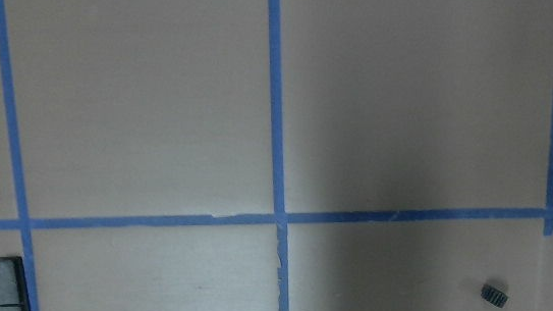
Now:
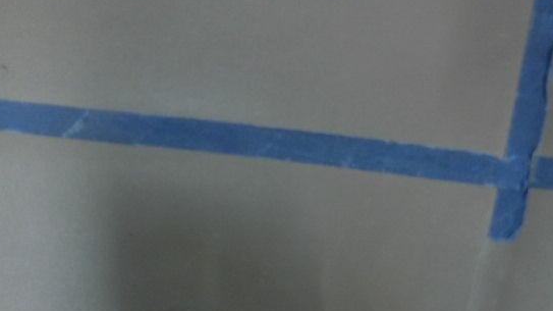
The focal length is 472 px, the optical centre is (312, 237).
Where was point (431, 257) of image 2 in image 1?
[520, 246]
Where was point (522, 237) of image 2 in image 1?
out of view
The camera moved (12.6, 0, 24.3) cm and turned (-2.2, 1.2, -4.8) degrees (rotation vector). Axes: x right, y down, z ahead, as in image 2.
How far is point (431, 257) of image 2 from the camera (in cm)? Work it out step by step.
In image 1: (520, 246)
Lens distortion: small
Without the rotation = (520, 246) rotated by (2.2, -1.2, 4.8) degrees = (507, 245)
Disparity in x = 507 - 431 = 76 px
Pixels from centre = 507 - 312 = 195 px
Depth = (focal length * move right - pixels from centre * move ahead) / disparity = (472 * 12.6 - 195 * 24.3) / 76 = (5947.2 - 4738.5) / 76 = 1208.7 / 76 = 15.9 cm
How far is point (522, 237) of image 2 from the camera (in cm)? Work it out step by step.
In image 1: out of view, so can't triangulate
Estimated depth ~ 15.1 cm
